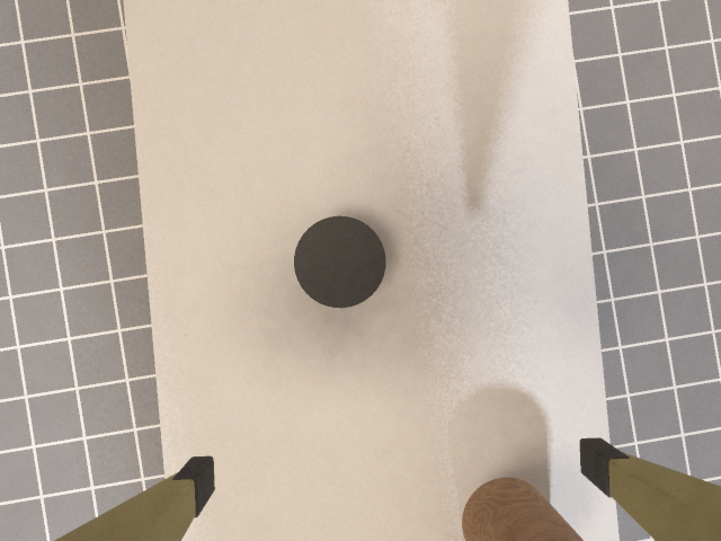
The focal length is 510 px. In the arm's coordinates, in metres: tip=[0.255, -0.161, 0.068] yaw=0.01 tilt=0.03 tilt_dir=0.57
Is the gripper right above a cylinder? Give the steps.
Cylinder: pixel (339, 262)
Going straight down, the gripper lands at: (375, 388)
Gap right in the picture ≈ -0.013 m
Gap up in the picture ≈ 0.060 m
Picture right, in the arm's axes = (cos(yaw), sin(yaw)) = (cos(0.01), sin(0.01)) = (1.000, 0.010)
Picture up, in the arm's axes = (-sin(yaw), cos(yaw)) = (-0.010, 1.000)
Move = gap right × picture right + gap up × picture up = -0.013 × (1.000, 0.010) + 0.060 × (-0.010, 1.000) = (-0.014, 0.060) m
Goal = tip + move = (0.255, -0.161) + (-0.014, 0.060) = (0.241, -0.101) m
Distance to move = √((-0.014)² + 0.060²) = 0.062 m
Lined up (within 0.02 m)? 0.062 ≥ 0.02, so no
